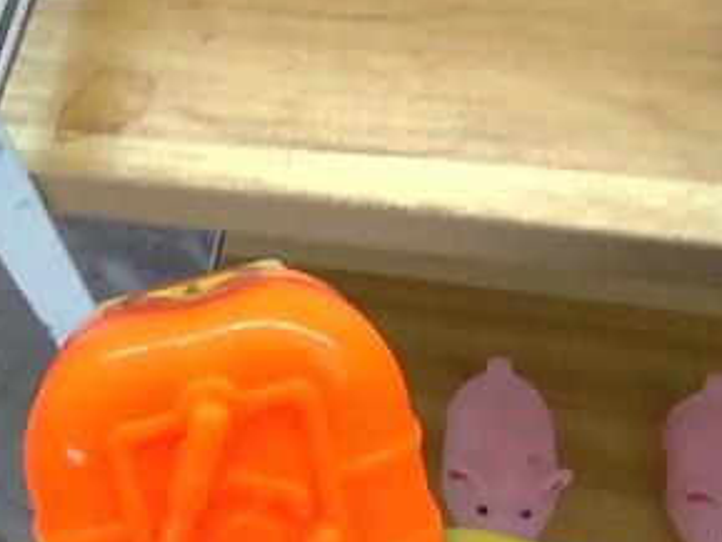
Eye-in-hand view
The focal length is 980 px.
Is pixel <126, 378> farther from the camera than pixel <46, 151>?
No.
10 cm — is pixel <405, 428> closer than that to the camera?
Yes.
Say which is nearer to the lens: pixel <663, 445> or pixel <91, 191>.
Pixel <91, 191>.
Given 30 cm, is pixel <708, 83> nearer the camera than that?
Yes.
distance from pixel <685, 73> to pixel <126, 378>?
10.6 cm.
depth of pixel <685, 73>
14.2 cm.
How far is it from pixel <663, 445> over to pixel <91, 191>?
20.3 cm.
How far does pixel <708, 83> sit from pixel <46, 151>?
9.4 cm.
